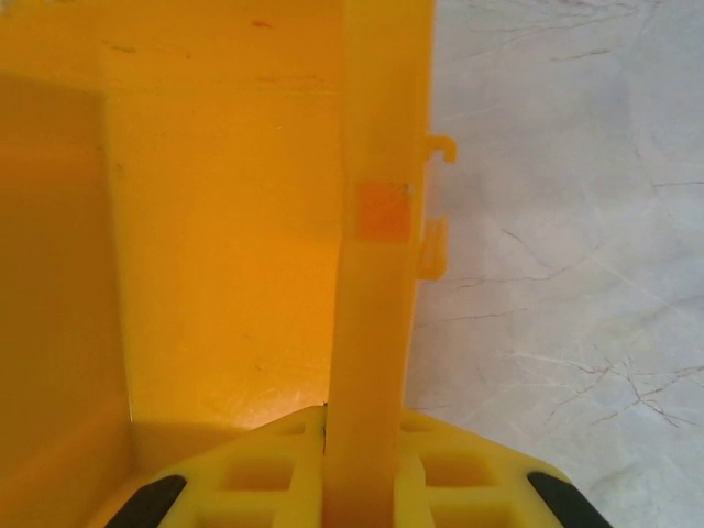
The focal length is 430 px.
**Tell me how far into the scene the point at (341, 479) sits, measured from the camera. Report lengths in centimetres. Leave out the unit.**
6.3

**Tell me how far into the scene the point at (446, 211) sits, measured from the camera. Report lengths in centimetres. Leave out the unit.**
13.8

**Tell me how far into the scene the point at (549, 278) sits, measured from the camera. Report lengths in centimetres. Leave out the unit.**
13.4

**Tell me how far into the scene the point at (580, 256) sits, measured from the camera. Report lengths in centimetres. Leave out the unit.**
13.2

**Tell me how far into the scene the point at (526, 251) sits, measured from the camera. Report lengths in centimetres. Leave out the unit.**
13.4

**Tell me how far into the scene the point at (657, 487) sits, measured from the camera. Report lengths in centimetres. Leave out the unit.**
13.6

